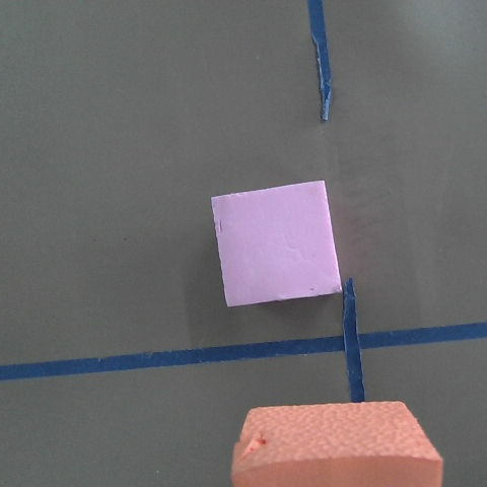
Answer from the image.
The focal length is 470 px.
Q1. If this photo were rotated 90 degrees counterclockwise, would the pink block at (274, 230) be below or above the orange block at (353, 443)?
A1. below

Q2. If one person said the orange block at (353, 443) is left of the pink block at (274, 230) and another said the pink block at (274, 230) is left of the orange block at (353, 443), which claim would be wrong, the second claim or the first claim?
A2. the first claim

